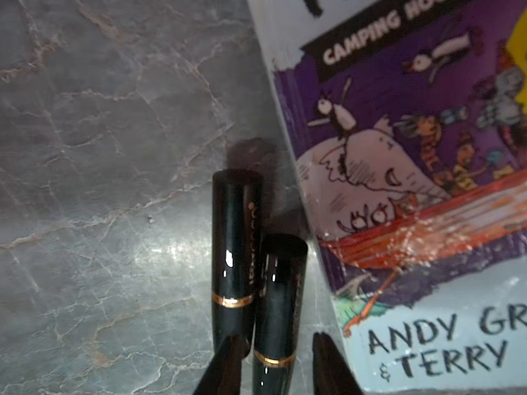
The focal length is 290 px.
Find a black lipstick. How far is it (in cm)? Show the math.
Pixel: (284, 249)
Edge pixels: (255, 321), (299, 326)
Apparent size = √((299 − 255)² + (326 − 321)²) = 44 px
Physical size ≈ 1.9 cm
Depth = focal length × physical size / apparent size = 290 × 1.9 / 44 = 12.5 cm
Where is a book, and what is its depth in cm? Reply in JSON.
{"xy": [476, 72], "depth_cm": 8.0}
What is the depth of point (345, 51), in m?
0.085
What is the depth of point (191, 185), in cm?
12.3
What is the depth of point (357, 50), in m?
0.084
